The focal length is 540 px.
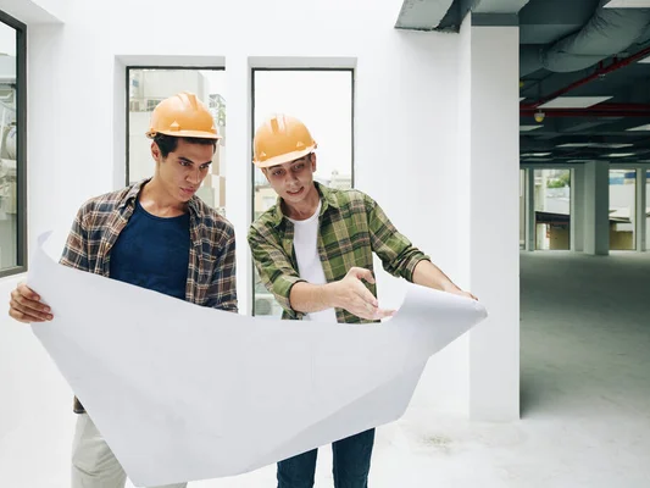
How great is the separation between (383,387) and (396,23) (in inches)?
112

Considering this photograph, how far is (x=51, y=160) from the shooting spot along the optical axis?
11.0ft

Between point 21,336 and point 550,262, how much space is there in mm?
11527

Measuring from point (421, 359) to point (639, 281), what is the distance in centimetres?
989

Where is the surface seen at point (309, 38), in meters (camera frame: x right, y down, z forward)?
(-0.10, -1.28, 3.39)

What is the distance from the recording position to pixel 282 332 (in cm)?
96

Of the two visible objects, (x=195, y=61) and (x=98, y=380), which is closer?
(x=98, y=380)

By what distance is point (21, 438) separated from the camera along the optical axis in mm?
2894

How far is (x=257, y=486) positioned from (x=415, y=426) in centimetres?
107

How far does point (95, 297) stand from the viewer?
92 centimetres

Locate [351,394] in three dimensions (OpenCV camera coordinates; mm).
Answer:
(50, 281, 1009)

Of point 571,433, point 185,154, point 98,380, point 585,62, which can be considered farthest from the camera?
point 585,62

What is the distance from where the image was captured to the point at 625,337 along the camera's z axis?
17.8 ft

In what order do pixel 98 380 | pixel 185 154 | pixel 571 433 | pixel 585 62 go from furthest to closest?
1. pixel 585 62
2. pixel 571 433
3. pixel 185 154
4. pixel 98 380

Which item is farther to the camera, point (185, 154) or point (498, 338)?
point (498, 338)

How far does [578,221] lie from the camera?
1443 centimetres

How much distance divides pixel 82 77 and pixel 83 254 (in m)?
2.49

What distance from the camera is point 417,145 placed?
11.4 feet

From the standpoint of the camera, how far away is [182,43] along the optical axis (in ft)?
11.0

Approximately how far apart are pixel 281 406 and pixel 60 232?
9.41 ft

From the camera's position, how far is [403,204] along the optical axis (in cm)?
347

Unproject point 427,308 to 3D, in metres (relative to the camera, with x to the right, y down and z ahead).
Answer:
(0.18, 0.11, 0.97)
